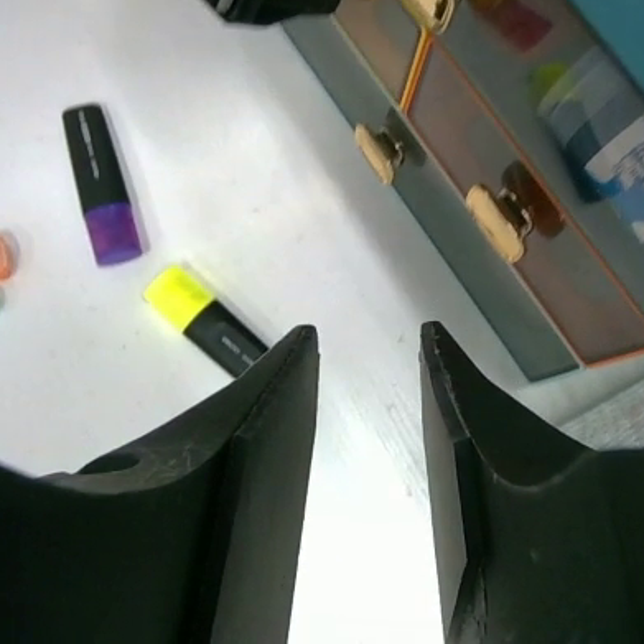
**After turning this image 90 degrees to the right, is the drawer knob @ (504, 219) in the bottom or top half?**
bottom

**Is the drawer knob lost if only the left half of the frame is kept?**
yes

